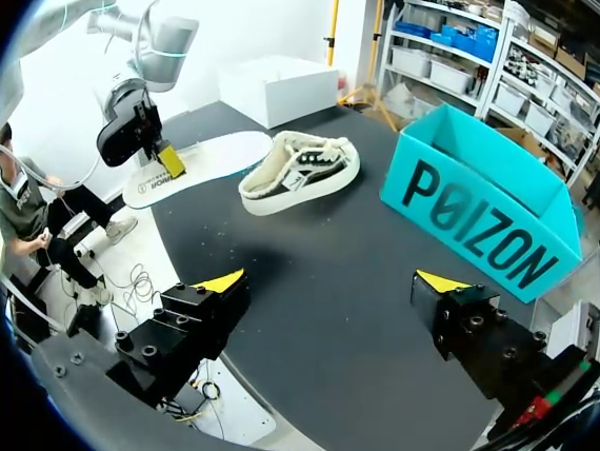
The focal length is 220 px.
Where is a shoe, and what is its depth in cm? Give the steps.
Position in the image: (306, 168)
Edge pixels: (284, 131), (308, 199)
Span in the image = sqrt((308 - 284)^2 + (199 - 131)^2) = 72 px
True span: about 14.0 cm
Depth = focal length * true span / span in the image = 220 * 14.0 / 72 = 42.8 cm
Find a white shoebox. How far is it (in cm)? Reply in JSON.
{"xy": [276, 90], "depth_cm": 54.6}
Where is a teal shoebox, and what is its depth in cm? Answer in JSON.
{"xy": [468, 184], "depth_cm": 28.9}
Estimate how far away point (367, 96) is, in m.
2.316
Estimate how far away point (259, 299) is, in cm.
28.2
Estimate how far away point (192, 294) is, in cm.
6.5
